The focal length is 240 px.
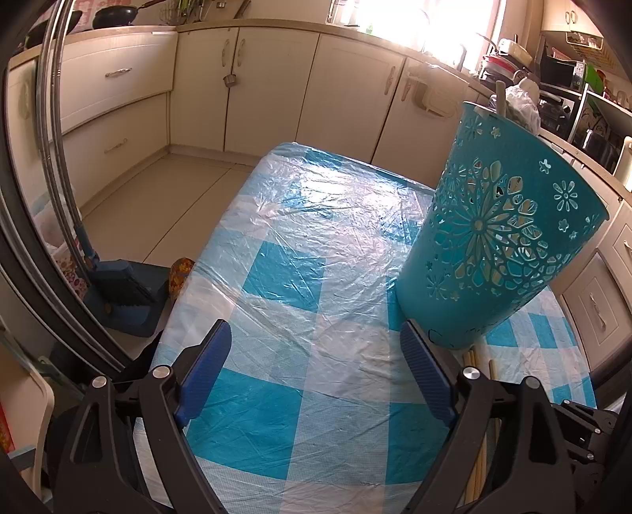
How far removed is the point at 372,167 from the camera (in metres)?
0.365

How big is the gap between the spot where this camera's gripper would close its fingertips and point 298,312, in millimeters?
33

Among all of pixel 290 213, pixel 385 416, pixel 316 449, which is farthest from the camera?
pixel 290 213

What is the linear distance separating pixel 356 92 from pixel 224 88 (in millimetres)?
604

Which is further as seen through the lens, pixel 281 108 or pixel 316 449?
pixel 281 108

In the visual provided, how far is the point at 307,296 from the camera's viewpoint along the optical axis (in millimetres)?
174

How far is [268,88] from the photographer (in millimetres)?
873

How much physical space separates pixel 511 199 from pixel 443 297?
0.263ft

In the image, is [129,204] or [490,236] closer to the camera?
[490,236]

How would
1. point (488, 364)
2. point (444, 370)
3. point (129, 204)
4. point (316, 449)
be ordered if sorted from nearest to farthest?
point (444, 370) → point (316, 449) → point (488, 364) → point (129, 204)

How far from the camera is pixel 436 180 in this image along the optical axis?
3.392 feet

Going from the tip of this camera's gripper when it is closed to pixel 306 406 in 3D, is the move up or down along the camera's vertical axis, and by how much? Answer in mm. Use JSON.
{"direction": "down", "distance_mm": 48}

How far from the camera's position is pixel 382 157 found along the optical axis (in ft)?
3.352

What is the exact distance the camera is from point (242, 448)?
0.090 m

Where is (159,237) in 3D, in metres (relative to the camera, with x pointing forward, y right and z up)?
(0.728, -0.544, 0.072)

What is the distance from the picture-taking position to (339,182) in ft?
1.005

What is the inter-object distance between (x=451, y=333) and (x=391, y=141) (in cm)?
102.1

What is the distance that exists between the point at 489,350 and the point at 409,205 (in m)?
0.217

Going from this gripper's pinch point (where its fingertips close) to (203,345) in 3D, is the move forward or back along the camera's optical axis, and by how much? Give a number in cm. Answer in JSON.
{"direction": "back", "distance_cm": 4.4}

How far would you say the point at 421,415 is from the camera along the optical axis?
0.398 ft

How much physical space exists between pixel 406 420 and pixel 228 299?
0.140 meters

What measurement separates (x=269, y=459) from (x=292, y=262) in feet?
0.467

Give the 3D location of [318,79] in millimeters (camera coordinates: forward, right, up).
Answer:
(825, 17, 750)

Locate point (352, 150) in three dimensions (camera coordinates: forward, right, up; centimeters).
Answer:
(103.1, 17.3, 49.0)

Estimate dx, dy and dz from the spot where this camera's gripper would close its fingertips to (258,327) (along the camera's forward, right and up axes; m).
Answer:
(0.015, -0.035, -0.009)

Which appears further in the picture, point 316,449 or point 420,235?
point 420,235

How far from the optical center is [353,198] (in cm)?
28.7
